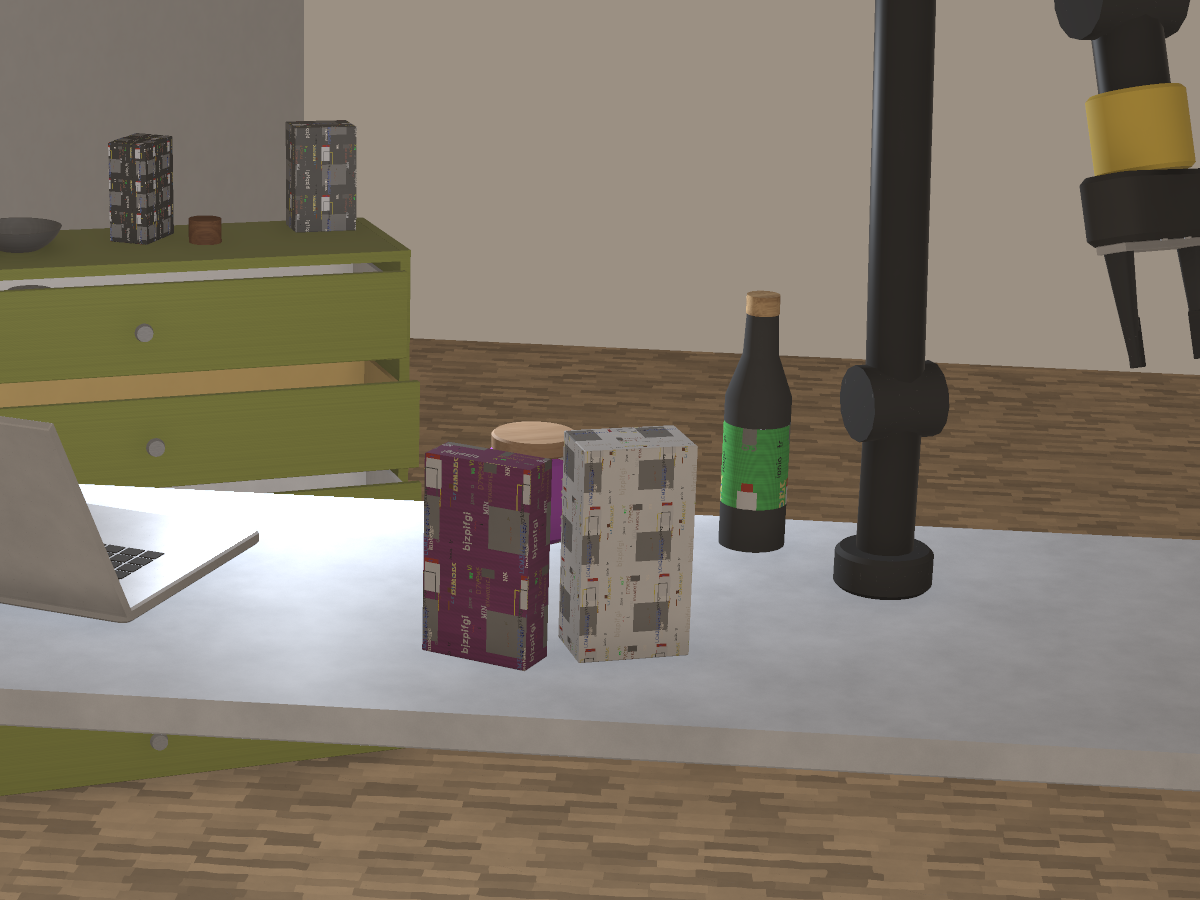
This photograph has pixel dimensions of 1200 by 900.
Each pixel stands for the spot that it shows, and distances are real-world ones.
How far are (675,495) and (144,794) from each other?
211.8 cm

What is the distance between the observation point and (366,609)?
7.092ft

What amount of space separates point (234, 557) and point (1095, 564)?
2.519 feet

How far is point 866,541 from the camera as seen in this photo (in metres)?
2.23

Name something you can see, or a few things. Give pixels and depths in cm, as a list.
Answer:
- bottle (756,436): 230.7 cm

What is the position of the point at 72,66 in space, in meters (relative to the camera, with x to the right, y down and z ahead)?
(-1.278, -0.929, 6.301)

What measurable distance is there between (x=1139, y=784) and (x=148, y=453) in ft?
7.10

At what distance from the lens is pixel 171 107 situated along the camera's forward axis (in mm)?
6726

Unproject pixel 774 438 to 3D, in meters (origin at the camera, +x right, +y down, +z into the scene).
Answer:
(0.155, -0.010, 2.311)

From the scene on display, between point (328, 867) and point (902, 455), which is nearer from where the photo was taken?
point (902, 455)

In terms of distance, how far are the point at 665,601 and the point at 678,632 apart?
0.097 ft

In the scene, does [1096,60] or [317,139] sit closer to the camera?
[1096,60]

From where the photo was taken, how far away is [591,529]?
2.03 m

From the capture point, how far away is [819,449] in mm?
5896

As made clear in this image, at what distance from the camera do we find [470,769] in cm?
408.9

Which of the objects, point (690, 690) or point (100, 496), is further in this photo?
point (100, 496)

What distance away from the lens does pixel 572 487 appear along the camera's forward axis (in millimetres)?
2048

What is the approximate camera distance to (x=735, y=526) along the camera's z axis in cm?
233.5
